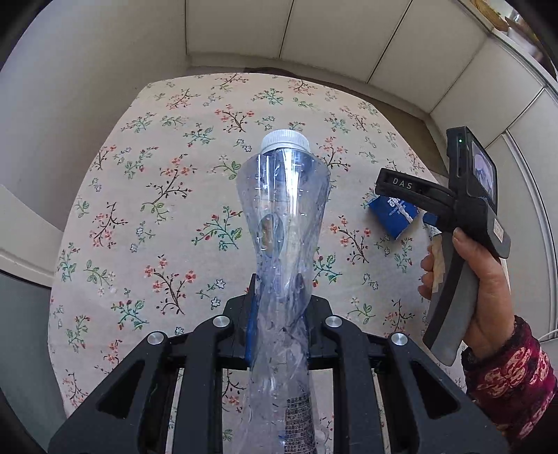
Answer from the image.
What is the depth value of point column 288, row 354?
7.0 cm
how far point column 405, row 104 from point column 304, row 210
113.1 cm
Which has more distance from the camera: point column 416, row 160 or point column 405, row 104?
point column 405, row 104
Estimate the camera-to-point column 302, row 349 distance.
7.1 cm
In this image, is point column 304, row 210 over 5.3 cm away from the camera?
yes
